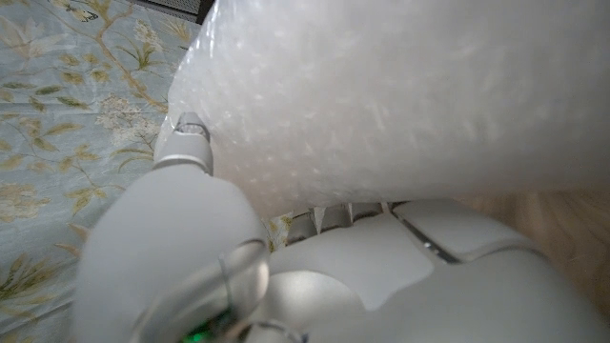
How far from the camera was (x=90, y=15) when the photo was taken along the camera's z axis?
0.535 m

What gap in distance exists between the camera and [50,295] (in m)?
0.319

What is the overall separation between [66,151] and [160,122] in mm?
181

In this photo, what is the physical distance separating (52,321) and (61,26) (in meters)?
0.569

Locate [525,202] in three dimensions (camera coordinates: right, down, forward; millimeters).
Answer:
(341, 35, 321)

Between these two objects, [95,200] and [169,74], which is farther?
[169,74]

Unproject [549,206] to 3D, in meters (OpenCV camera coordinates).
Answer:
(0.329, 0.036, 0.280)

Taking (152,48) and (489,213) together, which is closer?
(489,213)

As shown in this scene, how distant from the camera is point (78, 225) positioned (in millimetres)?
363

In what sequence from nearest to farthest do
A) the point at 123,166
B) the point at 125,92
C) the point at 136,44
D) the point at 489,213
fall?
the point at 489,213 → the point at 123,166 → the point at 125,92 → the point at 136,44

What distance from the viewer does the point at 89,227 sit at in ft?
1.215

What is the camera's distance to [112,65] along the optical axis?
0.524 meters

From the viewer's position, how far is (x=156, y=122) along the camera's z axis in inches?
20.86

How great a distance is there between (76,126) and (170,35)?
410mm

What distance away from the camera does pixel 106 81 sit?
0.500 metres

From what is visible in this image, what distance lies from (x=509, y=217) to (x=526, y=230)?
0.055 m

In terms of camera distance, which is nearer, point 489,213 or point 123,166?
point 489,213

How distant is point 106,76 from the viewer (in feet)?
1.654

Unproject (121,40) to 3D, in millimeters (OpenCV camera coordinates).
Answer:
(-475, -334, 564)

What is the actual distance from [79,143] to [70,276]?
23.1 centimetres

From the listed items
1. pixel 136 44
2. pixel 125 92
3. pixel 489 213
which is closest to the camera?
pixel 489 213

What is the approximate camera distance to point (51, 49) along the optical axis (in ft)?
1.493

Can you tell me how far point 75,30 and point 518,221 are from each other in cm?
92.5
